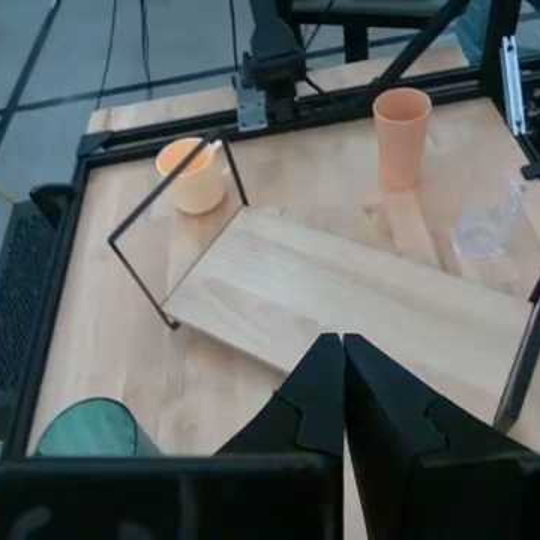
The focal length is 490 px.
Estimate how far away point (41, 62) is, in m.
2.948
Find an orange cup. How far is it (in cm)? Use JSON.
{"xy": [402, 105], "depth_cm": 67.4}
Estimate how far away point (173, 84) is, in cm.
261.7
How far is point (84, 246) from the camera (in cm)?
75.2
